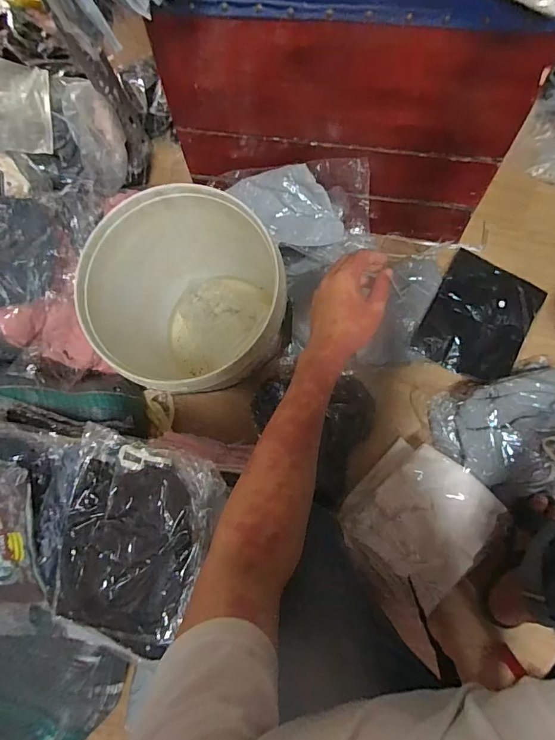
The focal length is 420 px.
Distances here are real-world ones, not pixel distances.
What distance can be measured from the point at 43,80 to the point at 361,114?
2.031 feet

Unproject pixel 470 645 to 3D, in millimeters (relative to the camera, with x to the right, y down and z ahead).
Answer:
(370, 528, 804)

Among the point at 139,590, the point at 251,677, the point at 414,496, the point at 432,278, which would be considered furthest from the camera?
the point at 432,278

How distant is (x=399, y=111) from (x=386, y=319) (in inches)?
14.23

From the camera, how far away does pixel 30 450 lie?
60.0cm

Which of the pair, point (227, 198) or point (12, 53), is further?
point (12, 53)

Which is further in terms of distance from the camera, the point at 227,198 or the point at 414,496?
the point at 414,496

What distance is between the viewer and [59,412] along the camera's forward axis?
775 mm

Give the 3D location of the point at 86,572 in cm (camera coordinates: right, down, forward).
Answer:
(-25.5, 27.1, 56.1)

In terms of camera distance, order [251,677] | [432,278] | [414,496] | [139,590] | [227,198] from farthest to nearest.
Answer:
[432,278] > [414,496] > [227,198] > [139,590] > [251,677]

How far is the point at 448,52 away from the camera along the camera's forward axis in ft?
1.932

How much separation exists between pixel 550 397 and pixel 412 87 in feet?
1.937

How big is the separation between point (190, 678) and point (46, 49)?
50.12 inches

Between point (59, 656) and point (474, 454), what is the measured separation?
82.9 centimetres

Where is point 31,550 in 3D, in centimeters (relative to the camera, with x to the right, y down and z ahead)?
(-34.0, 24.9, 58.0)

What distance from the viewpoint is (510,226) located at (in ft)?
3.029

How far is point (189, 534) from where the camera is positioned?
1.818 feet

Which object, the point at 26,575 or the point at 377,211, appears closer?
the point at 26,575

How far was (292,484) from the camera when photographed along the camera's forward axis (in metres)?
0.425

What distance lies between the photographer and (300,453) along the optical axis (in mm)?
436

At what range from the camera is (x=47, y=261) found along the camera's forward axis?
2.428ft

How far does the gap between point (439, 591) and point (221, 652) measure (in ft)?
1.910

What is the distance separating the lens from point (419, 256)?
3.033 feet
